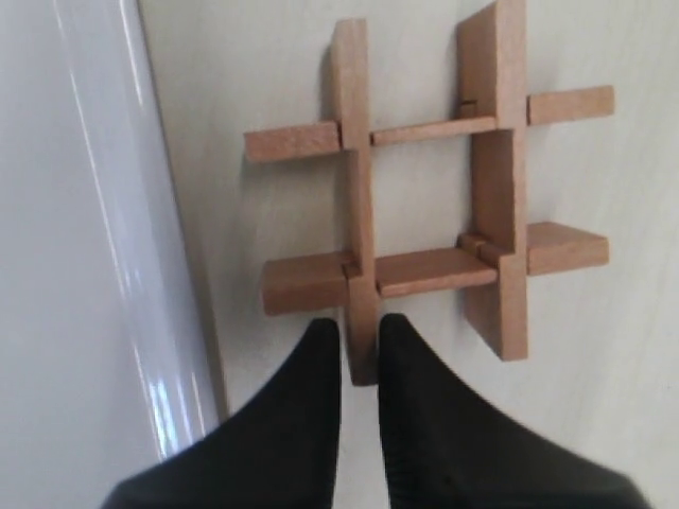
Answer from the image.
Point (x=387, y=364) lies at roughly 3.8 inches from the camera.
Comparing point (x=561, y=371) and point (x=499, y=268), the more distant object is point (x=561, y=371).
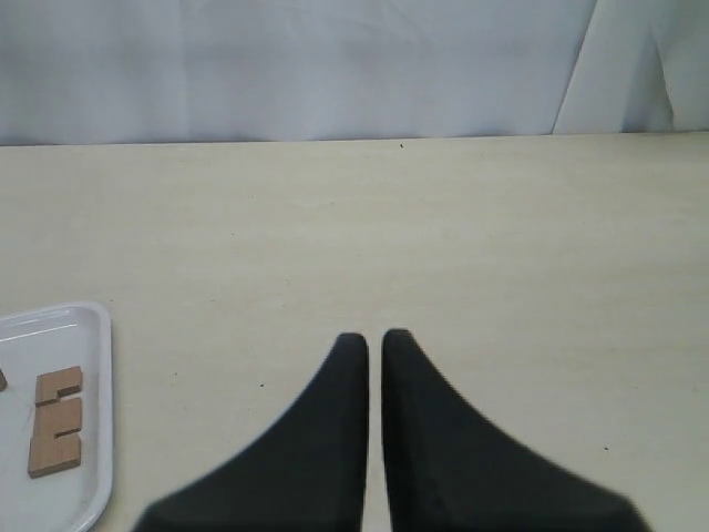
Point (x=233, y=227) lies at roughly 20.5 inches from the camera.
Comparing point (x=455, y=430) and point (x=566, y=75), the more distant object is point (x=566, y=75).
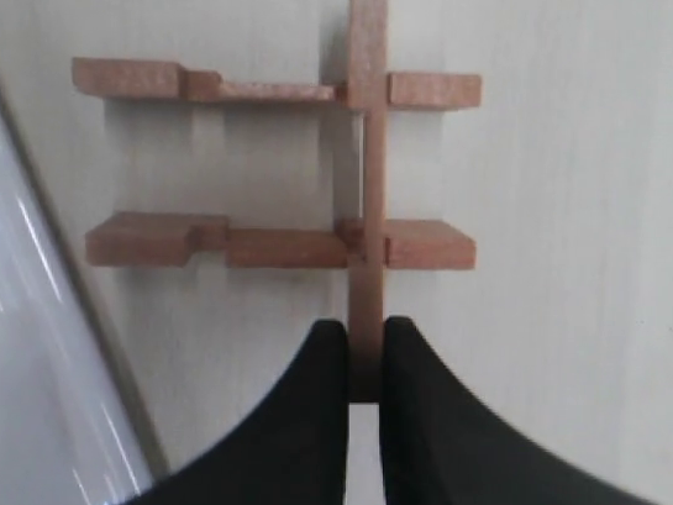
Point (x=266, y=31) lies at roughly 5.2 inches from the camera.
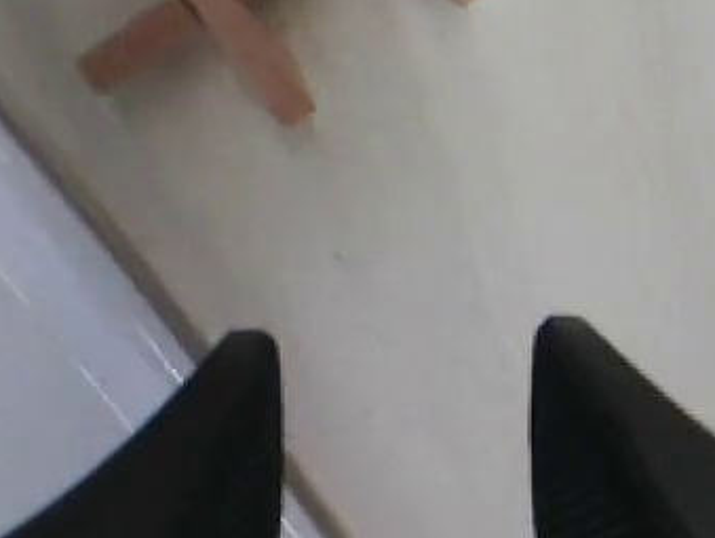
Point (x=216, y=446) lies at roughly 3.5 inches from the camera.
